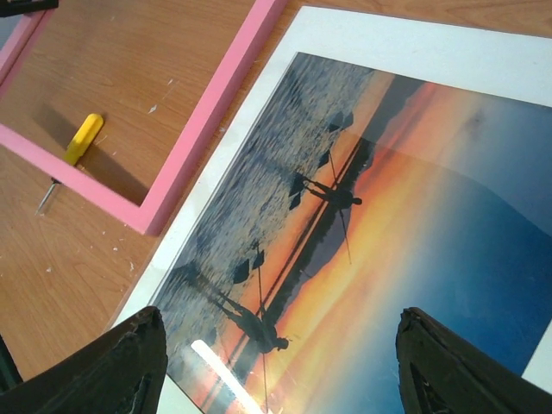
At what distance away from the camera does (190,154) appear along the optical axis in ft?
1.06

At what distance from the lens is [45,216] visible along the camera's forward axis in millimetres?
427

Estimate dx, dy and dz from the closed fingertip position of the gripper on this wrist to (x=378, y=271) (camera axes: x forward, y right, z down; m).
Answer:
(0.135, 0.069, 0.013)

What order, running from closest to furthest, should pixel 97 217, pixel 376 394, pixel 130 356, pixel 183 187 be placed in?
1. pixel 130 356
2. pixel 376 394
3. pixel 183 187
4. pixel 97 217

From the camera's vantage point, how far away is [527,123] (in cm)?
21.8

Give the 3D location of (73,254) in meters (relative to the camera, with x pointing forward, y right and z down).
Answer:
(0.381, -0.230, 0.056)

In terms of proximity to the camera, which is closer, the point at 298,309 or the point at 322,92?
the point at 298,309

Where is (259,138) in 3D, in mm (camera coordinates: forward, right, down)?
(308, -15, -61)

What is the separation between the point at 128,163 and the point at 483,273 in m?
0.36

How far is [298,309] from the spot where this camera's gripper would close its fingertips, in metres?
0.16

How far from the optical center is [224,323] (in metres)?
0.27

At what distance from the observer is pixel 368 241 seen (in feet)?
0.78

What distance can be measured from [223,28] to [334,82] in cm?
17.2

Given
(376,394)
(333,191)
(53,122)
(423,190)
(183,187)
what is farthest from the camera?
(53,122)

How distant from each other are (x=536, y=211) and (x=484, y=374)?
0.624 ft

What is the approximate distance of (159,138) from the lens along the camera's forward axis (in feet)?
1.23

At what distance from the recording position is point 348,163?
10.36 inches

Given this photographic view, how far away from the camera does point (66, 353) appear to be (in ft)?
1.12

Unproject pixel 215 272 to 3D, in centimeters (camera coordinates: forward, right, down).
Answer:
(28.8, -5.1, 5.8)

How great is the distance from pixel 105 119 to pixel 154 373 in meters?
0.42

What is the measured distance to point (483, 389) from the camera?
0.06 metres

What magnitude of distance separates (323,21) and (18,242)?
457 mm

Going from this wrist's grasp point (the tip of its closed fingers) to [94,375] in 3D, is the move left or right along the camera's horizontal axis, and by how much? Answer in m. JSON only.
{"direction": "left", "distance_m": 0.034}

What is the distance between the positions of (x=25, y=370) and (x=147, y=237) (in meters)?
0.20

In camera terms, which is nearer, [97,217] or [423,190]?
[423,190]

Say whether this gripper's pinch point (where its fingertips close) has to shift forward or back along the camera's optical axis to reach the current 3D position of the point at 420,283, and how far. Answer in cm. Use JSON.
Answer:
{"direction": "forward", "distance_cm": 12.3}

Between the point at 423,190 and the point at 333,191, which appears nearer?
the point at 423,190
